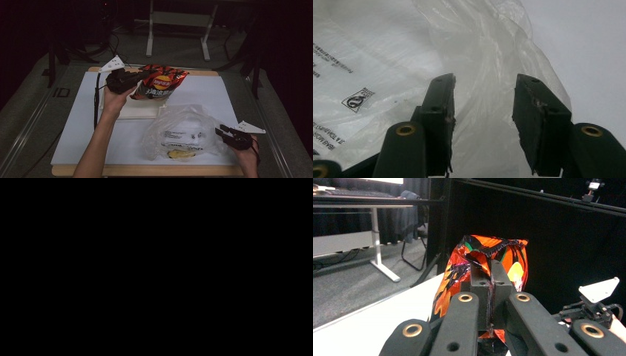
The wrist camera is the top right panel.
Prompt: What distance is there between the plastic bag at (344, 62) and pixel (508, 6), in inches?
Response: 7 in

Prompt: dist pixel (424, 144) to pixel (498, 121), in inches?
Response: 4 in

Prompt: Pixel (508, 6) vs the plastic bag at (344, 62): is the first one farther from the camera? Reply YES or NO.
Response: YES

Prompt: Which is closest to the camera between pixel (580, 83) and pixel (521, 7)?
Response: pixel (580, 83)

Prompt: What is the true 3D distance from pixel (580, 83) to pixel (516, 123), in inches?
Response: 5 in

